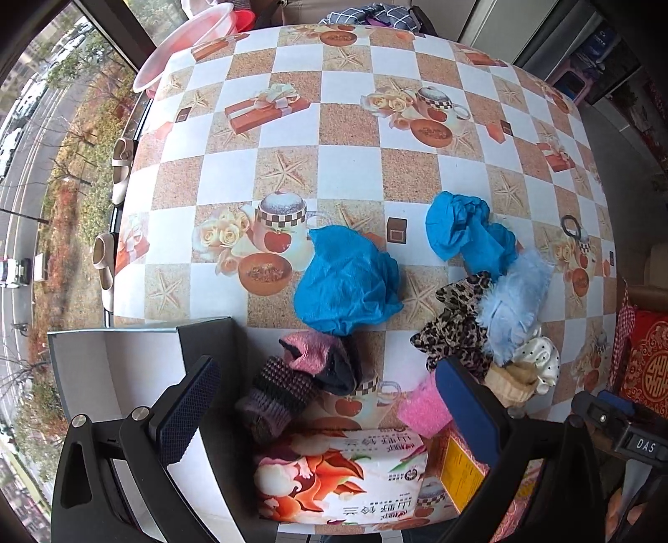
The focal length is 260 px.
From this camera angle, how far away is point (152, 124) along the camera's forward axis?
0.793ft

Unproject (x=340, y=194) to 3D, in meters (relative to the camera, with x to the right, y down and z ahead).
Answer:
(0.012, -0.087, 0.237)

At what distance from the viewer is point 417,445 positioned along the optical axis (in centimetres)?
18.5

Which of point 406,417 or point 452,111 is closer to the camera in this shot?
point 406,417

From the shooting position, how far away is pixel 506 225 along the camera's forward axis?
23.4cm

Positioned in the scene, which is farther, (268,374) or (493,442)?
(268,374)

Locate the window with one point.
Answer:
(54, 175)

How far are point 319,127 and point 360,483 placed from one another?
1.128 ft

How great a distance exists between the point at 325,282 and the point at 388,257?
60 mm

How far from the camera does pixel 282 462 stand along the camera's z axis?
0.561 ft

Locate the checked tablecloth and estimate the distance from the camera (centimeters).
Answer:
[355, 125], 23.9 centimeters

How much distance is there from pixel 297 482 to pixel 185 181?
1.045ft

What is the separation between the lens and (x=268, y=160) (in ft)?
0.784

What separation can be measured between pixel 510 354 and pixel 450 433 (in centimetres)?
10.1

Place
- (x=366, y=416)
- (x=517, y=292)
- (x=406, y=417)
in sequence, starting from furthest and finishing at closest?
1. (x=366, y=416)
2. (x=406, y=417)
3. (x=517, y=292)

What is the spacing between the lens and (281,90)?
0.786 feet

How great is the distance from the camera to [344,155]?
23.8 centimetres

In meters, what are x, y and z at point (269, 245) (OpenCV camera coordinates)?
(-0.055, -0.038, 0.237)

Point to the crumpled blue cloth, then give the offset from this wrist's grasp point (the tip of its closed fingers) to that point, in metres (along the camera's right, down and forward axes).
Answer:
(347,283), offset (0.014, -0.036, 0.050)

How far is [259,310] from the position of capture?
0.235 metres
